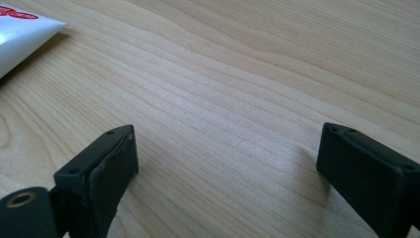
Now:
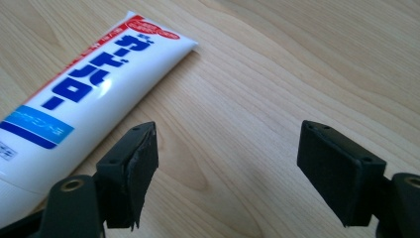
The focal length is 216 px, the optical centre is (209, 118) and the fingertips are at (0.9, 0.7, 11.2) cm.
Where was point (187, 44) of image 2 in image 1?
[50, 24]
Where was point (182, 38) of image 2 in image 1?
[43, 18]
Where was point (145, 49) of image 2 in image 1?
out of view
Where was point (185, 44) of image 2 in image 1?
[46, 24]
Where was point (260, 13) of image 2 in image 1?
out of view
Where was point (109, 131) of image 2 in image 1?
out of view
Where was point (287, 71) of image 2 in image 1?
[174, 43]
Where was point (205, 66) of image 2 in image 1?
[79, 49]
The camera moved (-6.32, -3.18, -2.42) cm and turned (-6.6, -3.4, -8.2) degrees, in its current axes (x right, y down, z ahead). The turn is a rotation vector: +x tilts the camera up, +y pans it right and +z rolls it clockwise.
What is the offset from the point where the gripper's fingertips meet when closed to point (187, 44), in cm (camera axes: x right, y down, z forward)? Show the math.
Same point in image 1: (50, 24)
Lens distortion: small
Without the rotation = (50, 24) rotated by (6.6, 3.4, 8.2) degrees = (76, -25)
Parallax in x = 76 - 187 = -111 px
Pixels from centre = 76 - 209 = -133 px
Depth = (focal length * move right - pixels from centre * move ahead) / parallax = (216 * (-6.32) - (-133) * (-2.42)) / (-111) = (-1365.12 - 321.86) / (-111) = -1686.98 / (-111) = 15.2 cm
Right of the camera = (x - centre x) * depth / focal length = (187 - 209) * 15.2 / 216 = -1.5 cm
Down from the camera = (y - centre y) * depth / focal length = (44 - 118) * 15.2 / 216 = -5.2 cm
Offset = (right, down, depth) - fingertips = (-1.5, -5.2, 15.2) - (0.9, 0.7, 11.2) = (-2.4, -5.9, 4.0) cm
Between the fingers? no
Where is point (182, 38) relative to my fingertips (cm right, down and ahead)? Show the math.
Same point in image 1: (43, 18)
Lens distortion: small
Without the rotation = (43, 18) rotated by (6.6, 3.4, 8.2) degrees = (70, -32)
Parallax in x = 70 - 182 = -112 px
Pixels from centre = 70 - 209 = -139 px
Depth = (focal length * move right - pixels from centre * move ahead) / parallax = (216 * (-6.32) - (-139) * (-2.42)) / (-112) = (-1365.12 - 336.38) / (-112) = -1701.5 / (-112) = 15.2 cm
Right of the camera = (x - centre x) * depth / focal length = (182 - 209) * 15.2 / 216 = -1.9 cm
Down from the camera = (y - centre y) * depth / focal length = (38 - 118) * 15.2 / 216 = -5.6 cm
Offset = (right, down, depth) - fingertips = (-1.9, -5.6, 15.2) - (0.9, 0.7, 11.2) = (-2.8, -6.3, 4.0) cm
Between the fingers? no
